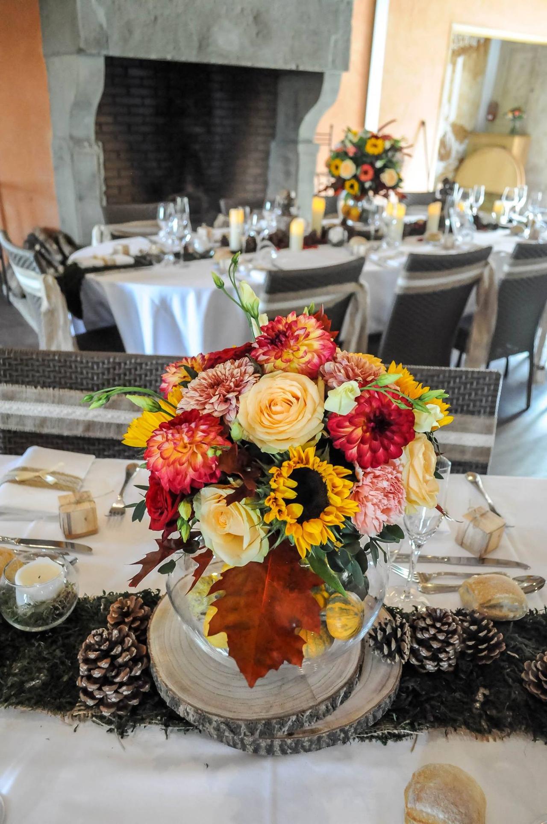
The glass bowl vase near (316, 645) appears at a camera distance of 74 cm.
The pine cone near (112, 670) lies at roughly 77 cm from the camera.
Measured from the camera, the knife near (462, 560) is 99 cm away.
